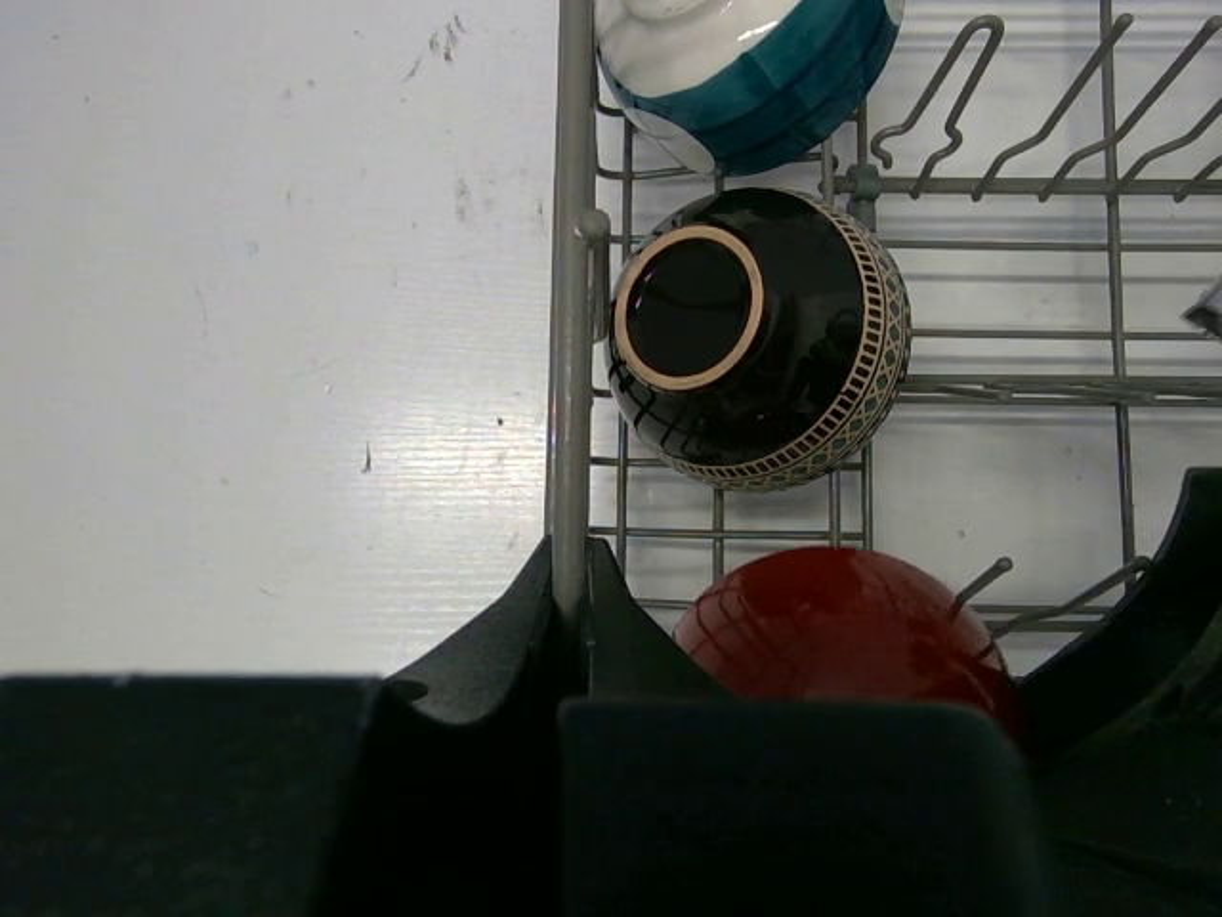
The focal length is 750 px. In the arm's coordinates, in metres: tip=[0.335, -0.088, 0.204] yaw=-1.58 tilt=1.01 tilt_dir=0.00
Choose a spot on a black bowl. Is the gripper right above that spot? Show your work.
Black bowl: pixel (758, 333)
Spot straight below the gripper: (578, 552)
Gap right in the image ≈ 0.049 m
Gap up in the image ≈ 0.066 m
Image right, in the arm's axes = (cos(yaw), sin(yaw)) = (cos(-1.58), sin(-1.58)) = (-0.009, -1.000)
Image up, in the arm's axes = (-sin(yaw), cos(yaw)) = (1.000, -0.009)
Move = gap right × image right + gap up × image up = 0.049 × (-0.009, -1.000) + 0.066 × (1.000, -0.009) = (0.066, -0.050) m
Target = tip + move = (0.335, -0.088) + (0.066, -0.050) = (0.401, -0.138) m
Length of the move = √(0.066² + (-0.050)²) = 0.083 m
Lined up (within 0.02 m)? 0.083 ≥ 0.02, so no
